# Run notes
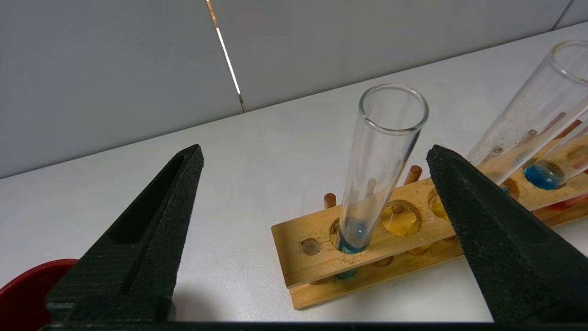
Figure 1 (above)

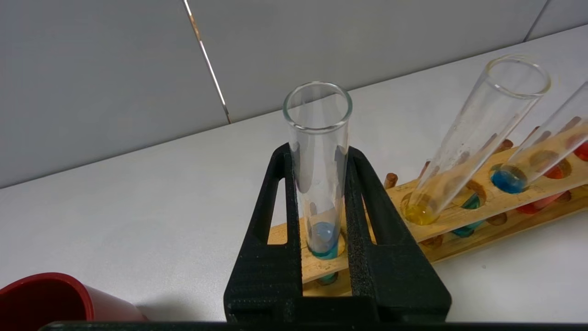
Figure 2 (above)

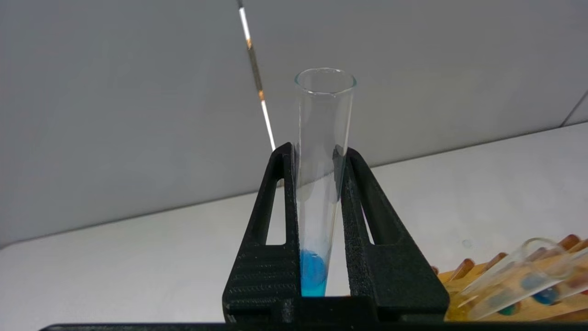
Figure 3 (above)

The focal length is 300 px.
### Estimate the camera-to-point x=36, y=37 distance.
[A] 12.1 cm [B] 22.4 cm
[B]

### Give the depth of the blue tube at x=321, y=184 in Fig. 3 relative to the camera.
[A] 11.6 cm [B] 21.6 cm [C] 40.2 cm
[A]

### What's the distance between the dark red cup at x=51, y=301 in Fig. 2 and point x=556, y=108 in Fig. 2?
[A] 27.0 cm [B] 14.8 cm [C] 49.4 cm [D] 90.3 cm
[C]

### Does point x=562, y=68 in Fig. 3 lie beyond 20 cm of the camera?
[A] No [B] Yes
[B]

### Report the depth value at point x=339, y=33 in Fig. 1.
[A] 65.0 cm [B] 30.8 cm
[B]

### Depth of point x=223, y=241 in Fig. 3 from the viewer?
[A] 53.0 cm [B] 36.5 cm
[B]

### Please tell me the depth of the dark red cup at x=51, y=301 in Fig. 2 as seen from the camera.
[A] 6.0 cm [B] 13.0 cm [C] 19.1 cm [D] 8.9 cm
[C]

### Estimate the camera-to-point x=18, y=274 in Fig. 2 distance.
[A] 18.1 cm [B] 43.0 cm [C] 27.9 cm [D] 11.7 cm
[C]

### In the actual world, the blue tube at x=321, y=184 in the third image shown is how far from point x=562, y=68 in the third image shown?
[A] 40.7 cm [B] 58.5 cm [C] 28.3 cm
[A]

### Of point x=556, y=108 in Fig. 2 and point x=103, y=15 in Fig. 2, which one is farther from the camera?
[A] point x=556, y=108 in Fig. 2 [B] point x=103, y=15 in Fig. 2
[A]

